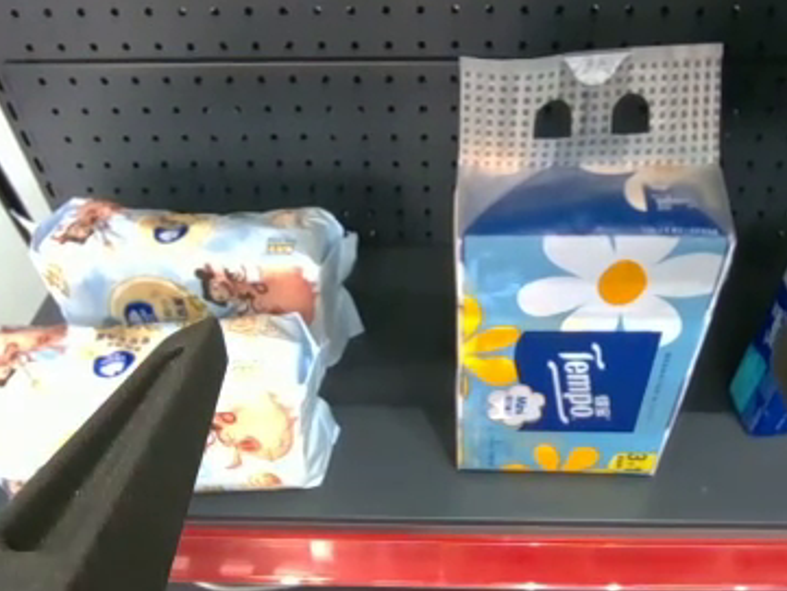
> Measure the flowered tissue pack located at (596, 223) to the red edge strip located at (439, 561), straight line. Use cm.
approximately 24.4 centimetres
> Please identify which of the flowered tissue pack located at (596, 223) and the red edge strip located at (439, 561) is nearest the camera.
the flowered tissue pack
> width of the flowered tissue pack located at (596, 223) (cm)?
approximately 13.3 centimetres
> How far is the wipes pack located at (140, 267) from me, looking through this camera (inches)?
approximately 19.6 inches
